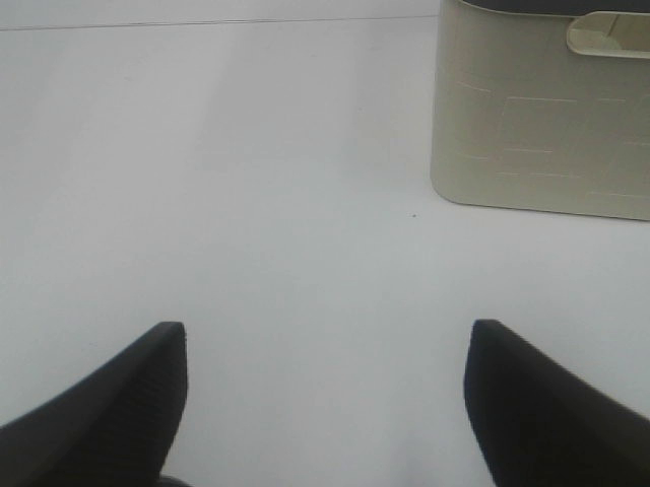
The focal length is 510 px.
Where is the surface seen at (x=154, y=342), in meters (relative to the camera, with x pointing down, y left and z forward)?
(0.023, 0.034, 0.103)

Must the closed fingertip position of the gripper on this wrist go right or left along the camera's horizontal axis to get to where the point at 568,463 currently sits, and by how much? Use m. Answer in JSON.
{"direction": "right", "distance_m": 0.036}

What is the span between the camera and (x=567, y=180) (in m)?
0.415

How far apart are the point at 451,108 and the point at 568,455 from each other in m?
0.341

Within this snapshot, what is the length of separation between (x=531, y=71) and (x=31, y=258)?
0.424 metres

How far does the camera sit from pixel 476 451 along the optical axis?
331 mm

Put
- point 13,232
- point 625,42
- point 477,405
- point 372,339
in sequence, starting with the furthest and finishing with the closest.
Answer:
point 625,42 > point 13,232 > point 372,339 > point 477,405

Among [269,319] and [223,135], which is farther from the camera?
[223,135]

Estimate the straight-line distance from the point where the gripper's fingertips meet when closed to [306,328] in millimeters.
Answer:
275

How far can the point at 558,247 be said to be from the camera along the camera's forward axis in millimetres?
432

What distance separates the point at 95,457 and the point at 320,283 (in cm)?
34.2

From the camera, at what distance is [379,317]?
395 millimetres

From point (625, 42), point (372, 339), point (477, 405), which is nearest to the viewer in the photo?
point (477, 405)

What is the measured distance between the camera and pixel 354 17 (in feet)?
2.256

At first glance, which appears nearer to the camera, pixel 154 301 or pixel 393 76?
pixel 154 301

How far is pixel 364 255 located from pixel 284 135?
6.98 inches

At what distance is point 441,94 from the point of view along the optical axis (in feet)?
1.298

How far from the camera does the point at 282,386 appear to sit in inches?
14.27

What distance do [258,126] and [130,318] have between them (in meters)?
0.246

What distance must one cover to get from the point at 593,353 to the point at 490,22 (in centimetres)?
24.3

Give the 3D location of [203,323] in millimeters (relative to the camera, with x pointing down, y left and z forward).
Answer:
(76, 95, 397)

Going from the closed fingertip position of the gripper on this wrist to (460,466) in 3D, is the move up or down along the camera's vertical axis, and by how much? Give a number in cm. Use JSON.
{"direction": "down", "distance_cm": 12.2}

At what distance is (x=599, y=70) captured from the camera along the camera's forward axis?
32.9 cm

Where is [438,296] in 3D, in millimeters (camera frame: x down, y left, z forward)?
(57, -90, 405)

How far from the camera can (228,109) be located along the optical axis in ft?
1.867

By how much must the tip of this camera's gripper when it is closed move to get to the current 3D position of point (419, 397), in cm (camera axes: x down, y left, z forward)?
(8.8, -6.6, 23.4)

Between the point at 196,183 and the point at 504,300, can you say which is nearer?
the point at 504,300
